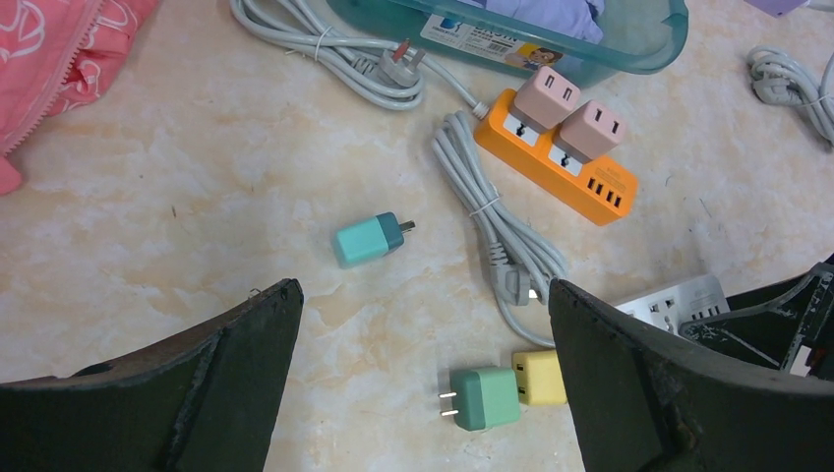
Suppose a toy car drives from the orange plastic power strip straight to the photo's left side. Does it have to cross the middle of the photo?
yes

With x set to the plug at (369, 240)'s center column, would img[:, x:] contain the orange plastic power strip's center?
yes

